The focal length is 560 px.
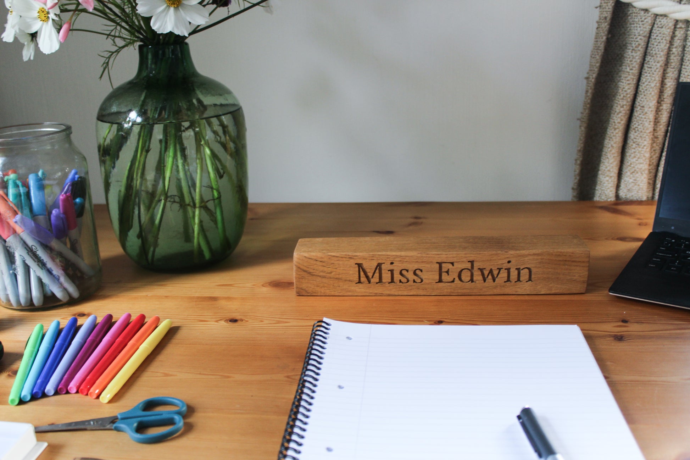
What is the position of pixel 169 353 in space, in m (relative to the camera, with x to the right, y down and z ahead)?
(-0.18, 0.12, 0.57)

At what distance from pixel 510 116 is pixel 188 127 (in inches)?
23.1

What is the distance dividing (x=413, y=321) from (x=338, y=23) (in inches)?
22.9

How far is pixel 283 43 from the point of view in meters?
0.98

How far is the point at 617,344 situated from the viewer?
56cm

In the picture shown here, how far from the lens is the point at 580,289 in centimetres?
66

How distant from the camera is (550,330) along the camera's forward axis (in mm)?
566

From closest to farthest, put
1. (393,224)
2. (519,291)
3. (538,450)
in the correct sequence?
1. (538,450)
2. (519,291)
3. (393,224)

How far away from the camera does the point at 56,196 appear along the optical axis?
64 centimetres

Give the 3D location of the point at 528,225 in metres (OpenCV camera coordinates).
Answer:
(0.28, -0.01, 0.86)

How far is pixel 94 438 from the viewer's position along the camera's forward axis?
45cm

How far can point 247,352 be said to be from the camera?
22.3 inches

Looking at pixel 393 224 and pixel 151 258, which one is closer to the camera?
pixel 151 258

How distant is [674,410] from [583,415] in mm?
81

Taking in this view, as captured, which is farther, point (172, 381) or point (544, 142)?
point (544, 142)

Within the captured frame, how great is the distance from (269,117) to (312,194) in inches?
6.5

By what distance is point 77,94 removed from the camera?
104 centimetres

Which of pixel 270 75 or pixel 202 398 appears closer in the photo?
pixel 202 398

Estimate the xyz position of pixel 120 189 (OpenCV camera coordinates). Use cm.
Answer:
(-27, -5, 69)

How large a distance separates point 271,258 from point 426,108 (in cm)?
41

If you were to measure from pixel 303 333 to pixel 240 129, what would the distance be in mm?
280

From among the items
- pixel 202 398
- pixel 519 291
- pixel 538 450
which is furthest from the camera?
pixel 519 291

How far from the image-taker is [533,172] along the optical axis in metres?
1.03
